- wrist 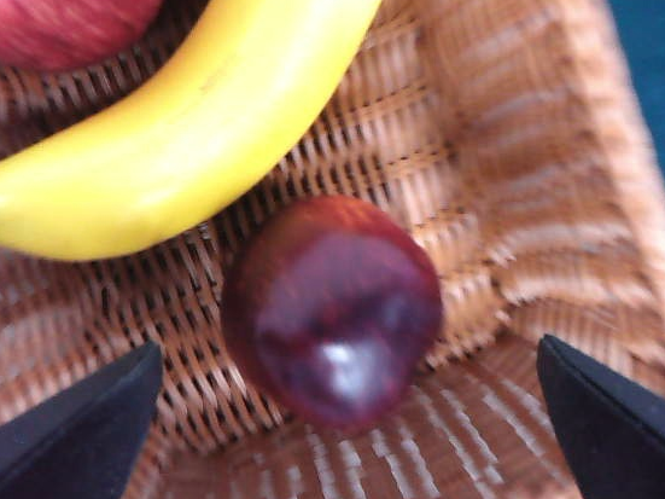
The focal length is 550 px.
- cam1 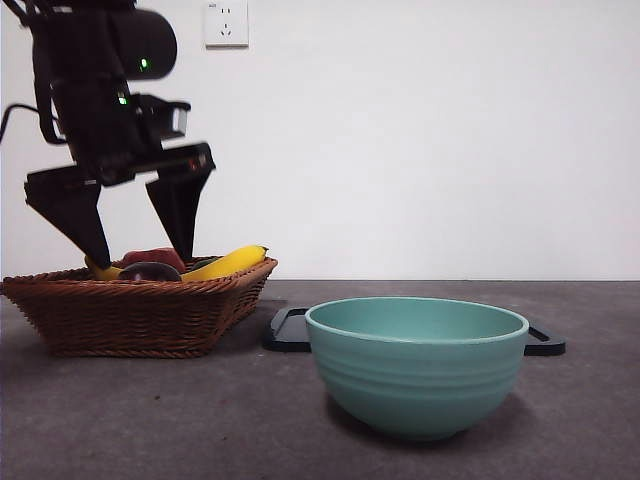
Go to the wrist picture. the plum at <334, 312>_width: 5.6 cm.
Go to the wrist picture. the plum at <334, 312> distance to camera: 13.1 cm.
